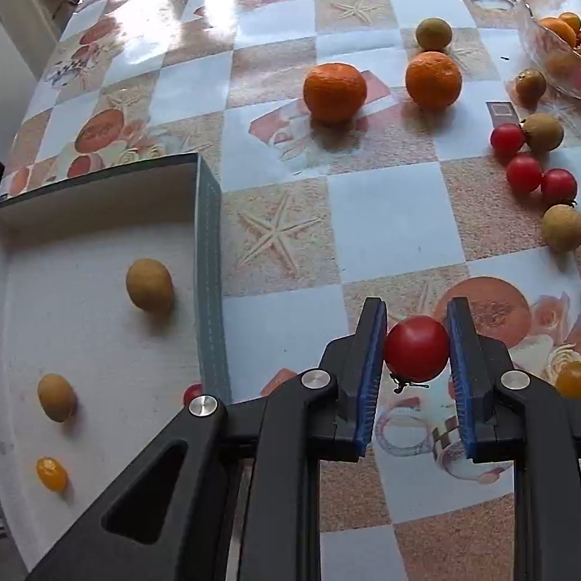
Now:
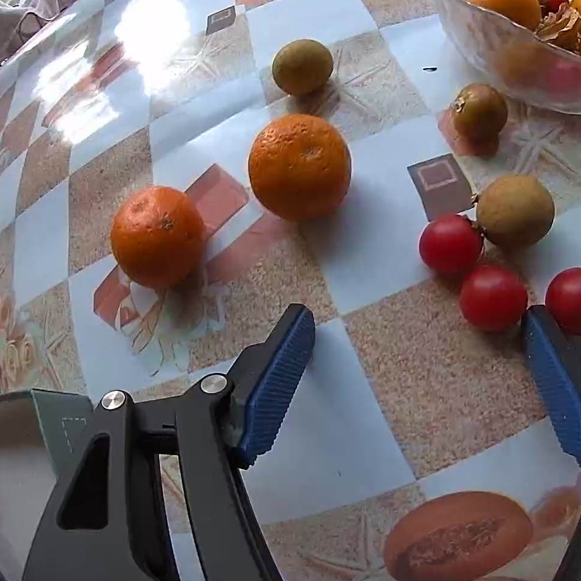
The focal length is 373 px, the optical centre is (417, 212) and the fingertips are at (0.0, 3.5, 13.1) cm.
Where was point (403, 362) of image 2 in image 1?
[470, 191]
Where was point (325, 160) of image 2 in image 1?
[453, 77]
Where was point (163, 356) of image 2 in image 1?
[308, 164]
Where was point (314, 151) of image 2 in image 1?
[449, 71]
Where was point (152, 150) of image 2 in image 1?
[318, 51]
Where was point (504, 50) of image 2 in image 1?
[552, 54]
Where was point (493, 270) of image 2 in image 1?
[527, 157]
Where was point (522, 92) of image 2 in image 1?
[557, 81]
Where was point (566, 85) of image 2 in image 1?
out of view
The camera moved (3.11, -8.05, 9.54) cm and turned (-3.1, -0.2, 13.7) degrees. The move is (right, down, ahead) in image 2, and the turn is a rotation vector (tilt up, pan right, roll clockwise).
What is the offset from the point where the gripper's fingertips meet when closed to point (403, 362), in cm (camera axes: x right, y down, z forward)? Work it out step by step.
Same point in image 1: (470, 191)
Lens distortion: small
Corrected for the turn = (470, 191) rotated by (3.1, 0.2, -13.7) degrees = (463, 159)
Parallax in y = 159 - 362 = -203 px
Pixels from centre = 159 - 212 = -53 px
Depth = (focal length · move down - pixels from centre · move ahead) / parallax = (373 · (-8.05) - (-53) · 9.54) / (-203) = (-3002.65 - (-505.62)) / (-203) = -2497.03 / (-203) = 12.3 cm
Right of the camera ≈ -0.5 cm
Down from the camera ≈ 5.2 cm
From the fingertips = (right, down, depth) - fingertips = (-0.5, 5.2, 12.3) - (0.0, 3.5, 13.1) = (-0.5, 1.7, -0.8) cm
Between the fingers? maybe
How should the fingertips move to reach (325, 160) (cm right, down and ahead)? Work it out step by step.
Same point in image 1: (453, 77)
Lens distortion: too large to triangulate
Depth ≈ 11.7 cm
Right of the camera = (x - centre x) · depth / focal length = (325 - 417) · 11.7 / 373 = -2.9 cm
Down from the camera = (y - centre y) · depth / focal length = (160 - 212) · 11.7 / 373 = -1.6 cm
From the fingertips = (right, down, depth) - fingertips = (-2.9, -1.6, 11.7) - (0.0, 3.5, 13.1) = (-2.9, -5.1, -1.4) cm
Between the fingers? no
